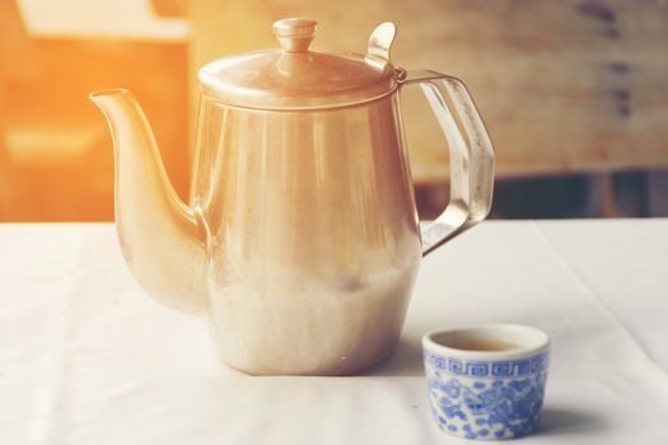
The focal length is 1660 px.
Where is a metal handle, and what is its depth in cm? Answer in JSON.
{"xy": [461, 157], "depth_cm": 90.5}
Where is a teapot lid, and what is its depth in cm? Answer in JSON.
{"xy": [300, 74], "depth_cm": 82.5}
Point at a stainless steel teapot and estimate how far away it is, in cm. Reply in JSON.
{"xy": [297, 202], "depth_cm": 82.4}
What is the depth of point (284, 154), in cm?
82.4
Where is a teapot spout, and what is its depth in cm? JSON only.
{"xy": [153, 211], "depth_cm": 85.8}
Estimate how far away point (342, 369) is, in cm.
86.5
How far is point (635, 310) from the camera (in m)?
0.97
